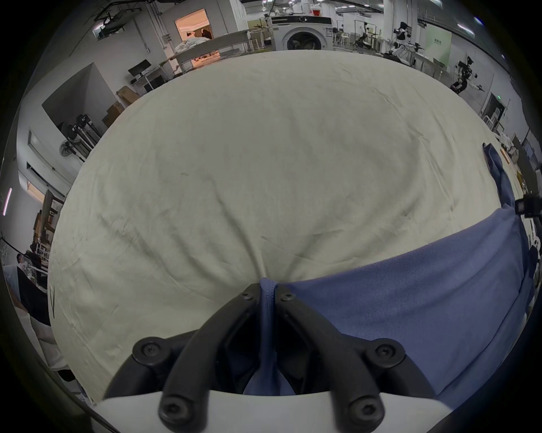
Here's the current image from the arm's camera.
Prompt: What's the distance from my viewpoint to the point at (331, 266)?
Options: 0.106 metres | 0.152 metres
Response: 0.106 metres

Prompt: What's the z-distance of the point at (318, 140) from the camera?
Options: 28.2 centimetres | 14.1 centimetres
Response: 14.1 centimetres

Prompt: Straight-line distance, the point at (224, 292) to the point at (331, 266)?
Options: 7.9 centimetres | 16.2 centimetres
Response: 7.9 centimetres

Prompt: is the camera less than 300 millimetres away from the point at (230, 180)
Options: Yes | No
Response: Yes

